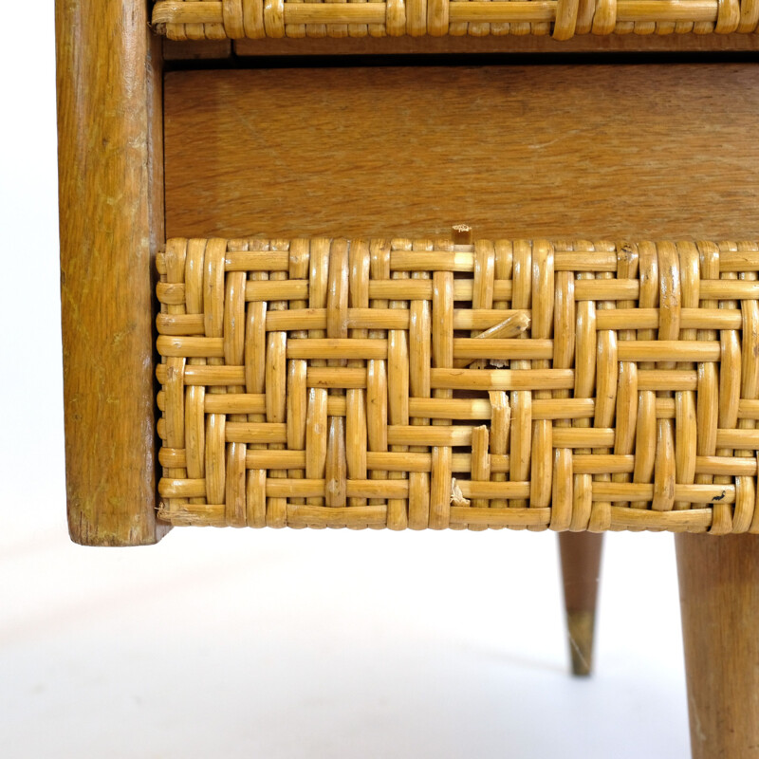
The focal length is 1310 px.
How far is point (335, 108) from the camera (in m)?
0.55
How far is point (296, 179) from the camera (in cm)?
55.1
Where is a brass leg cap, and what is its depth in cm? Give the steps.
Location: (581, 640)
Edges: (580, 611), (582, 675)
Apparent size = √((582 − 580)² + (675 − 611)²) = 64 px
True size ≈ 4.1 cm
Depth = focal length × true size / apparent size = 1310 × 4.1 / 64 = 83.9 cm
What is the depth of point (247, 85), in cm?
55.1
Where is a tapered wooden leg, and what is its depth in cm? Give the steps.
Location: (580, 593)
Edges: (580, 532), (582, 673)
Apparent size = √((582 − 580)² + (673 − 532)²) = 141 px
True size ≈ 9.0 cm
Depth = focal length × true size / apparent size = 1310 × 9.0 / 141 = 83.6 cm
